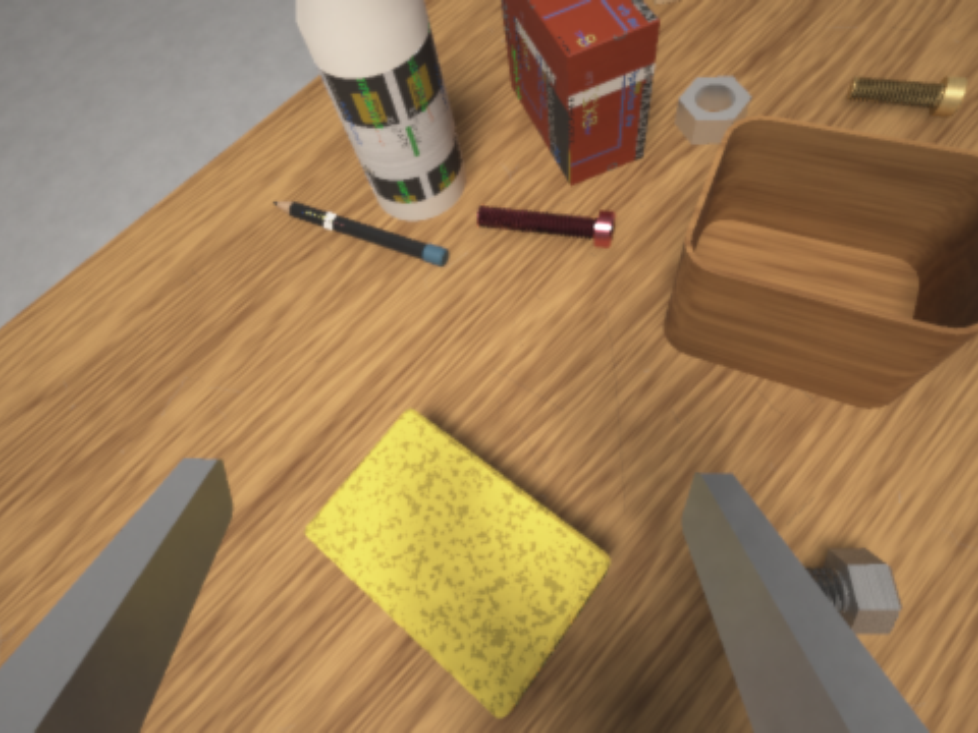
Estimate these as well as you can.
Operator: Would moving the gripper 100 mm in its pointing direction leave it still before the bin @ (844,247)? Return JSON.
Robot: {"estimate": true}
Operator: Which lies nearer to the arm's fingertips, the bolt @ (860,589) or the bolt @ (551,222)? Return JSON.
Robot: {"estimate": "bolt @ (860,589)"}
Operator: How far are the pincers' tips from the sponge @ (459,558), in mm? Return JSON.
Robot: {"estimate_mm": 119}
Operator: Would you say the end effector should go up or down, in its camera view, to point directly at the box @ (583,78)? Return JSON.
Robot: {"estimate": "up"}
